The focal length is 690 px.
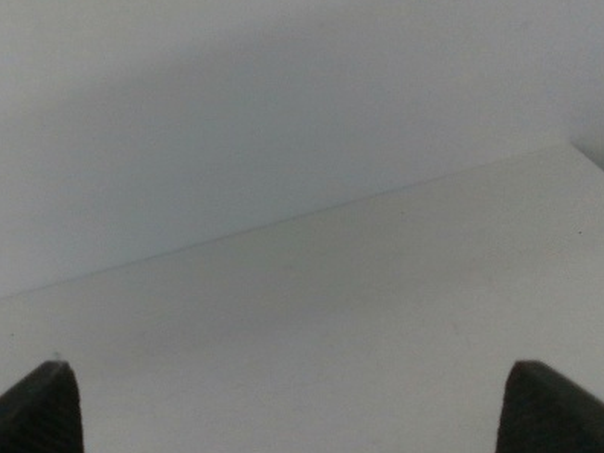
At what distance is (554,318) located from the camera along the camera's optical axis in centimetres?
43.3

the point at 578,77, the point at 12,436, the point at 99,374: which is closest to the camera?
the point at 12,436

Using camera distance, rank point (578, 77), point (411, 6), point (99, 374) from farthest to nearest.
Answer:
point (578, 77)
point (411, 6)
point (99, 374)

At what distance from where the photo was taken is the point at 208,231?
66.2 cm

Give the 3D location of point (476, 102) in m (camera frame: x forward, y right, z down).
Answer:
(0.620, 0.151, -0.108)

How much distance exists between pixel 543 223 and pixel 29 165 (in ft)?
1.45

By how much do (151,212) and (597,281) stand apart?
0.38m

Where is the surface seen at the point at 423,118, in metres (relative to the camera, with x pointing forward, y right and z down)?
(0.623, 0.107, -0.096)

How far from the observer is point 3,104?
0.59 metres

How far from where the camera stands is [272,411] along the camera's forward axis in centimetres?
42.3

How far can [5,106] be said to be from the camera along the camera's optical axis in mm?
590

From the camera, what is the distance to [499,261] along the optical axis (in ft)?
1.65

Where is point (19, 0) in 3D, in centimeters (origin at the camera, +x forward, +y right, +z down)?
(55.0, -23.1, -18.5)

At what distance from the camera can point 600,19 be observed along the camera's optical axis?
1.940 feet

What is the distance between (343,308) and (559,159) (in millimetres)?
255

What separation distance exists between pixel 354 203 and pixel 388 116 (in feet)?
0.29

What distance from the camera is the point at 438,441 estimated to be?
36.9 centimetres

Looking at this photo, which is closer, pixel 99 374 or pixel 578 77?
pixel 99 374

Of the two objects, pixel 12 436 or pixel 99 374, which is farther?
pixel 99 374

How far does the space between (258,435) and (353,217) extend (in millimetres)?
271

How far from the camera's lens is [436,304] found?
1.563 ft

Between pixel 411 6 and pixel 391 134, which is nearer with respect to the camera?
pixel 411 6

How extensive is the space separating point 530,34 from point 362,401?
35.5 centimetres
